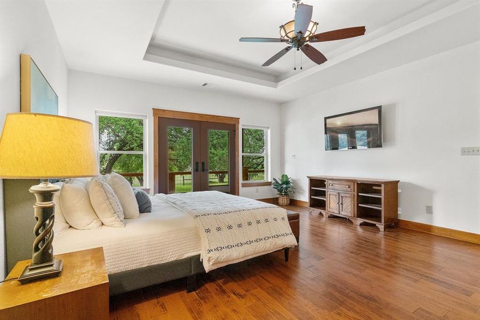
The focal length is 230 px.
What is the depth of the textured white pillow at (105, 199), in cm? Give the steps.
Edges: (92, 177), (117, 227)
Physical span ≈ 42.2 cm
Span in the image = √((117 − 92)² + (227 − 177)²) = 56 px
Depth = focal length × physical span ÷ span in the image = 230 × 42.2 ÷ 56 = 173.3 cm
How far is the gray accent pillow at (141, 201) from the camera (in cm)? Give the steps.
Edges: (140, 189), (146, 213)
Physical span ≈ 25.3 cm
Span in the image = √((146 − 140)² + (213 − 189)²) = 25 px
Depth = focal length × physical span ÷ span in the image = 230 × 25.3 ÷ 25 = 232.8 cm
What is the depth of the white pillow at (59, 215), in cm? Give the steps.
Edges: (60, 182), (61, 233)
Physical span ≈ 36.5 cm
Span in the image = √((61 − 60)² + (233 − 182)²) = 51 px
Depth = focal length × physical span ÷ span in the image = 230 × 36.5 ÷ 51 = 164.6 cm
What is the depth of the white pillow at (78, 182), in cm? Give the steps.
Edges: (68, 179), (87, 183)
Physical span ≈ 16.8 cm
Span in the image = √((87 − 68)² + (183 − 179)²) = 19 px
Depth = focal length × physical span ÷ span in the image = 230 × 16.8 ÷ 19 = 203.4 cm
